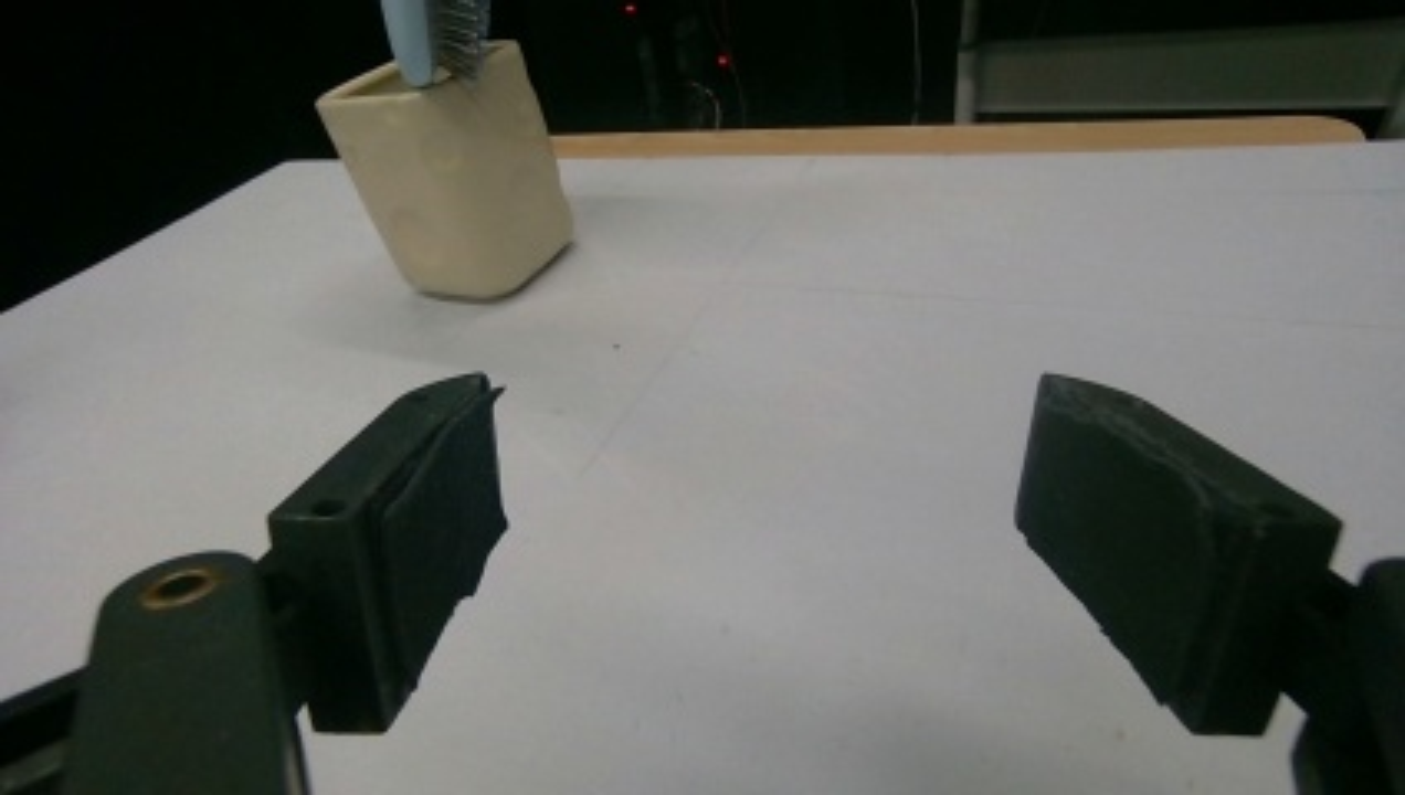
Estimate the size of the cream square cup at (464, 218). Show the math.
Physical span ≈ 9.9 cm
Endpoints: (422, 91), (490, 296)
Span in pixels = sqrt((490 - 422)^2 + (296 - 91)^2) = 216 px
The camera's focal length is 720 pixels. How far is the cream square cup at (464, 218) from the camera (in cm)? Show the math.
Distance = focal length * physical span / span in pixels = 720 * 9.9 / 216 = 33.0 cm
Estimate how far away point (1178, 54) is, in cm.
136.2
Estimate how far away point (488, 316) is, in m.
0.367
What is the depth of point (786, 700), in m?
0.184
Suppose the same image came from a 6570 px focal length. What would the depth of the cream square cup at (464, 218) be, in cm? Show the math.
Distance = focal length * physical span / span in pixels = 6570 * 9.9 / 216 = 301.1 cm
